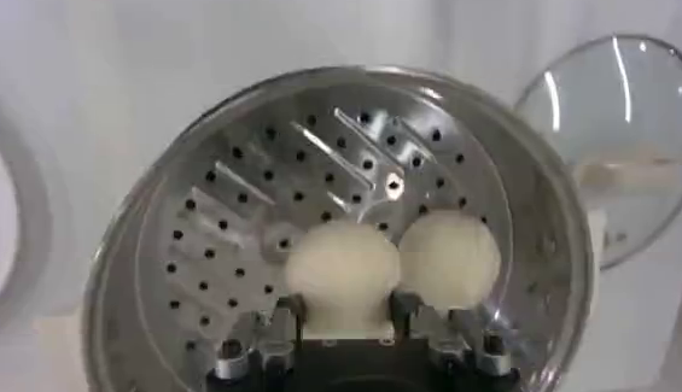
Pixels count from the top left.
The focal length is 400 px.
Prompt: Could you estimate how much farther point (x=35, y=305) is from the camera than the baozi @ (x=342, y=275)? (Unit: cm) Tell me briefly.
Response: 19.7 cm, approximately.

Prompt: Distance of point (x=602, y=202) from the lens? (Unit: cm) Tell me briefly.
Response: 49.6 cm.

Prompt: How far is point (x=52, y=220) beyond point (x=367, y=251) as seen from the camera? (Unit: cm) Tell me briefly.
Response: Around 17.2 cm deeper.

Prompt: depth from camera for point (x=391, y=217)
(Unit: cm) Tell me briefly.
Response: 28.7 cm.

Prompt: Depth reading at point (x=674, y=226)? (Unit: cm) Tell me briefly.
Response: 53.6 cm.

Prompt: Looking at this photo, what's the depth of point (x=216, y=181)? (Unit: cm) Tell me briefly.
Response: 25.3 cm.

